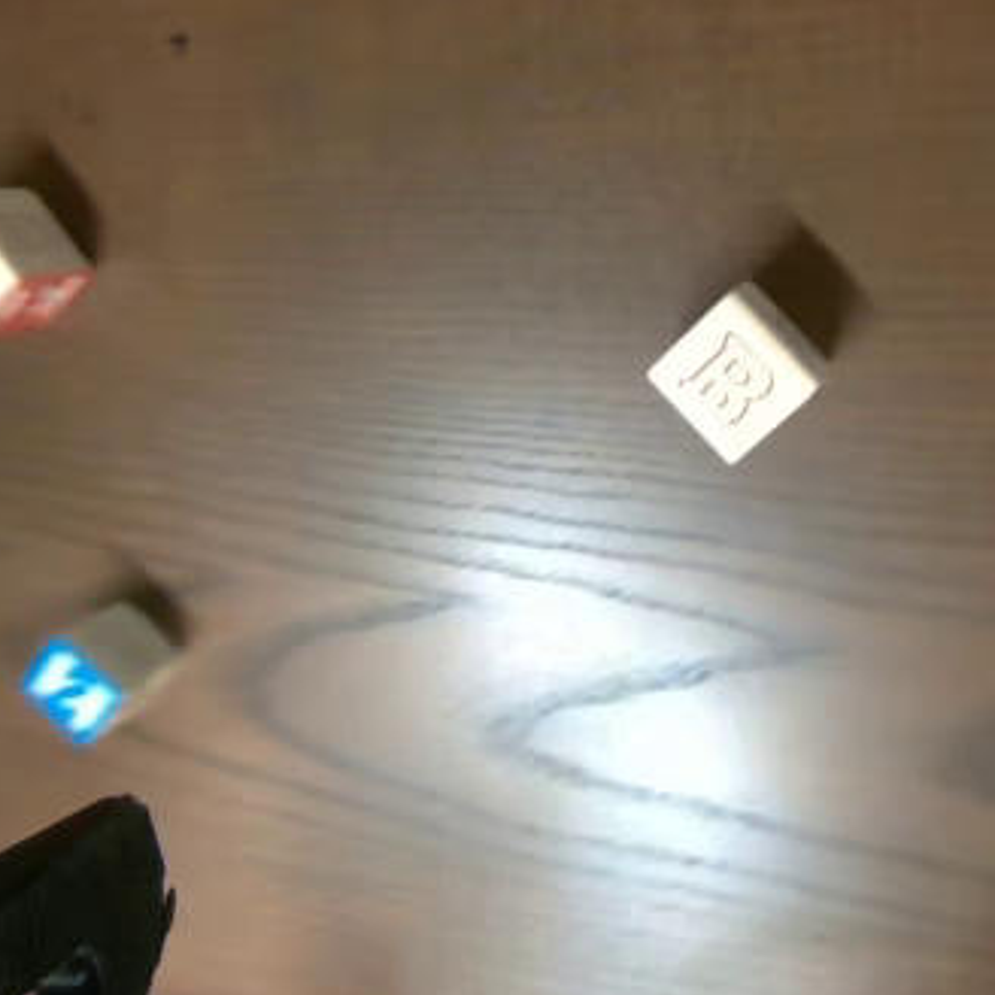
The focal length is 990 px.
Left or right of the gripper: the cube at pixel (x=95, y=674)?
left
Figure out whether the block at pixel (x=1, y=268) lies left or right of the hand.
left
how far ahead of the gripper tips is the cube at pixel (x=95, y=674) along its axis
Answer in cm. No need to be exact.
19cm
